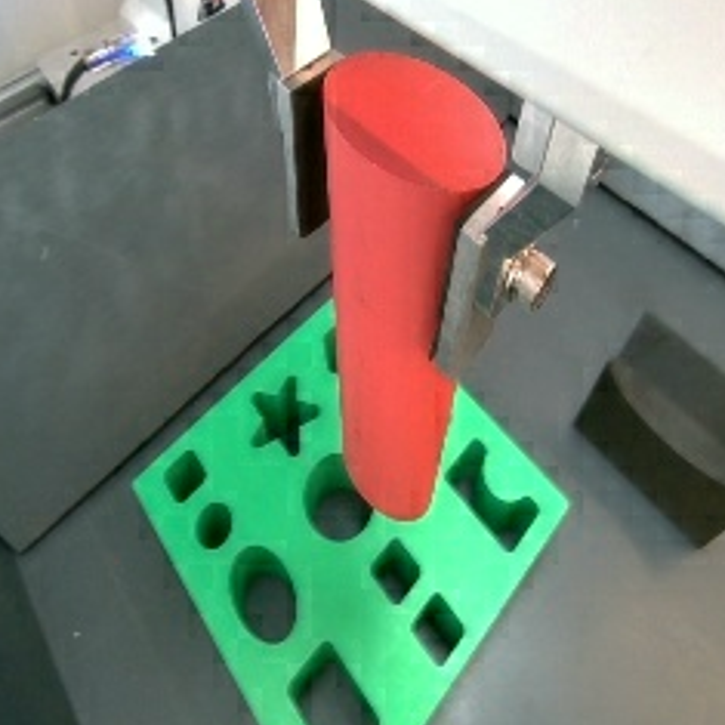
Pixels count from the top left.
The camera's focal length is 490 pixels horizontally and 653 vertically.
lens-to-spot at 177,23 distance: 0.693 meters.
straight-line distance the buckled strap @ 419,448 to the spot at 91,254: No buckled strap in this image.
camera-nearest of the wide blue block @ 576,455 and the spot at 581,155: No wide blue block visible.
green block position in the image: 239,504
